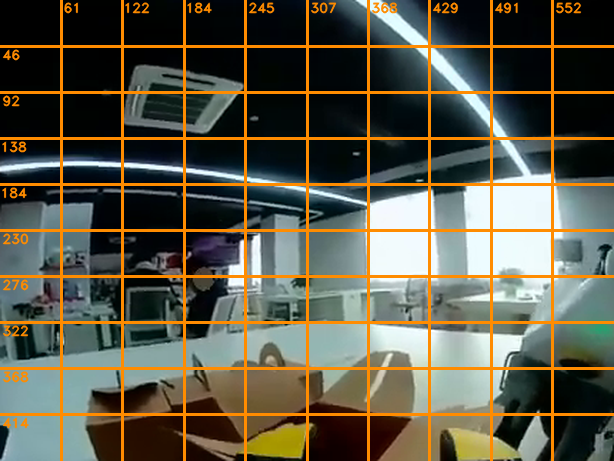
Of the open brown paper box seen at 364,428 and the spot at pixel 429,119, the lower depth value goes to the open brown paper box seen at 364,428.
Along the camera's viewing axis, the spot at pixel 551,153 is 3.0 metres out.
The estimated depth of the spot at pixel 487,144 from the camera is 3.3 metres.
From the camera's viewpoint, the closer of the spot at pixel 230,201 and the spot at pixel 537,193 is the spot at pixel 537,193.
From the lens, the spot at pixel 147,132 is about 2.8 metres away.
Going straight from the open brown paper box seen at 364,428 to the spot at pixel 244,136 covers 3.4 metres.
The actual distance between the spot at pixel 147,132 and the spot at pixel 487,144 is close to 4.0 metres.
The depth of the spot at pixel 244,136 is 3.3 metres.
